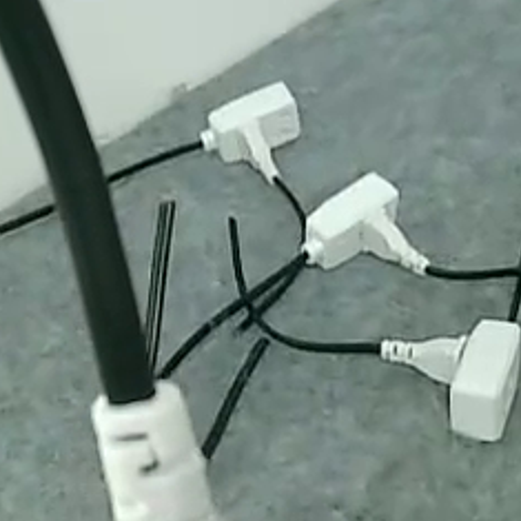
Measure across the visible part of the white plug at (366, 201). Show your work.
True size ≈ 4.0 cm
Edge pixels: (364, 251), (368, 173)
Size in pixels = √((368 - 364)² + (251 - 173)²) = 78 px
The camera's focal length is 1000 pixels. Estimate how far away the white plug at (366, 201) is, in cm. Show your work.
Distance = focal length × true size / size in pixels = 1000 × 4.0 / 78 = 51.3 cm
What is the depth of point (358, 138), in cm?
58.9
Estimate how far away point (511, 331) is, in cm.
43.0
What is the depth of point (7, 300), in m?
0.534
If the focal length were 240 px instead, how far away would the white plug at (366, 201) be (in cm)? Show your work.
Distance = focal length × true size / size in pixels = 240 × 4.0 / 78 = 12.3 cm
